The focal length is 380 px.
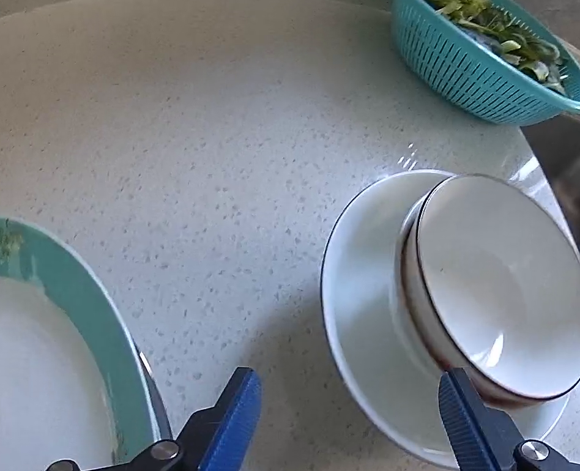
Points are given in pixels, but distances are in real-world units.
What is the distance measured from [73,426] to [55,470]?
0.391ft

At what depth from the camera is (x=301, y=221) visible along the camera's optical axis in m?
0.267

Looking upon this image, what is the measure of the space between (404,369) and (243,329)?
3.92 inches

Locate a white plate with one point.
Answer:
(363,279)

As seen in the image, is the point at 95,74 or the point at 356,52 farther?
the point at 356,52

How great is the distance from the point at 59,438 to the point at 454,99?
0.458m

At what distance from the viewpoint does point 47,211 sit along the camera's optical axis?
233mm

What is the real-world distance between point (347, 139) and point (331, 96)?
5.7cm

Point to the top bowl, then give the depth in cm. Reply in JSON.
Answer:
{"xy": [497, 279], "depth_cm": 19.1}

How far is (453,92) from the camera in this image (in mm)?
370

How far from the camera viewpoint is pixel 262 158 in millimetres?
288

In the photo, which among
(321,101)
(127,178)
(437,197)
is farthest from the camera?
(321,101)

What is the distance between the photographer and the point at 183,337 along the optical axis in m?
0.209

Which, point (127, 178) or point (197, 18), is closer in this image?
point (127, 178)

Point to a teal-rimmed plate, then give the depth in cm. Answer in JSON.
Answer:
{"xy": [57, 261], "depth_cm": 17.9}

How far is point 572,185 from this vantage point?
824 millimetres

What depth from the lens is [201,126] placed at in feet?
0.969

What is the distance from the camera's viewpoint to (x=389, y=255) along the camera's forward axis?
18.8 cm

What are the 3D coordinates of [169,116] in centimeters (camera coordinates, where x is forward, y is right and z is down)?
(29.5, -10.2, -9.9)

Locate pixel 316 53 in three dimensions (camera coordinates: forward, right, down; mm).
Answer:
(383, 20, -200)
